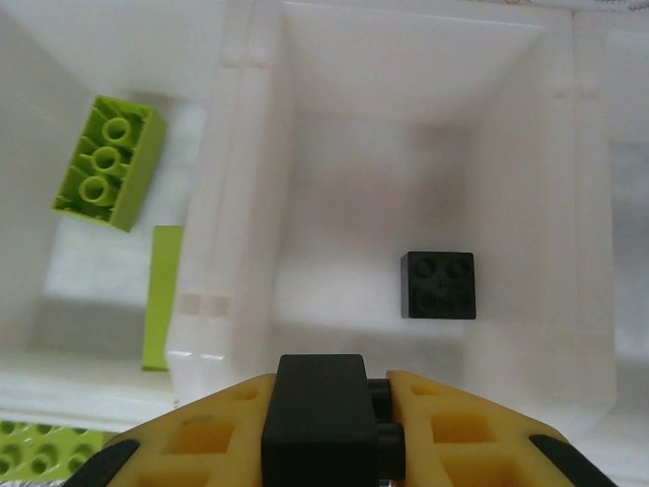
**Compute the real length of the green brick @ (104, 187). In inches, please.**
2.5

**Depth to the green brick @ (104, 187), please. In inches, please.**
7.6

